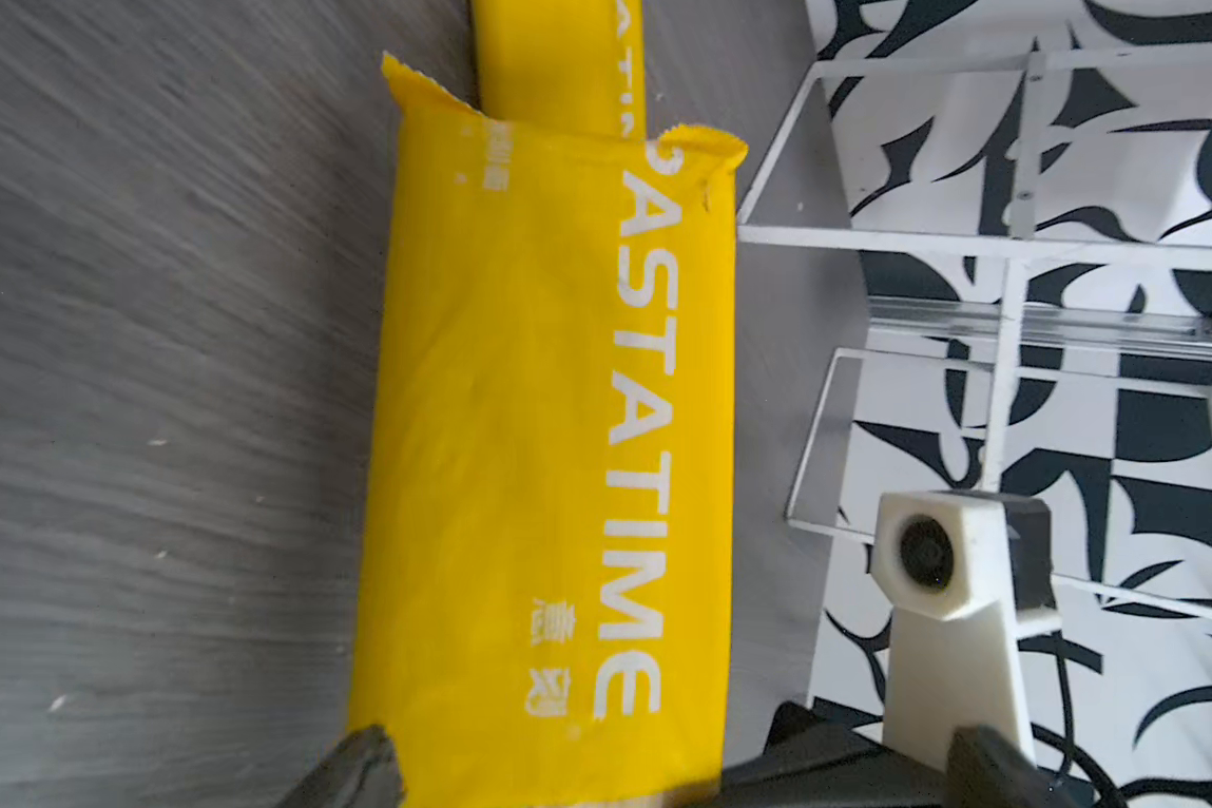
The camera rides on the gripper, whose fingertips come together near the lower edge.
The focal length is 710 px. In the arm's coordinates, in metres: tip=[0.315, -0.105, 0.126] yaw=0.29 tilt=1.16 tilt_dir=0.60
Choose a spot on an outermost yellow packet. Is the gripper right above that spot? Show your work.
Outermost yellow packet: pixel (545, 572)
Going straight down, the gripper lands at: (134, 595)
Error right in the picture ≈ 0.034 m
Error up in the picture ≈ 0.003 m
Picture right, in the arm's axes = (cos(yaw), sin(yaw)) = (cos(0.29), sin(0.29)) = (0.958, 0.286)
Picture up, in the arm's axes = (-sin(yaw), cos(yaw)) = (-0.286, 0.958)
Move = error right × picture right + error up × picture up = 0.034 × (0.958, 0.286) + 0.003 × (-0.286, 0.958) = (0.032, 0.013) m
New position = tip + move = (0.315, -0.105) + (0.032, 0.013) = (0.347, -0.092) m
Distance to move = √(0.032² + 0.013²) = 0.035 m
Lined up (within 0.02 m)? 0.035 ≥ 0.02, so no
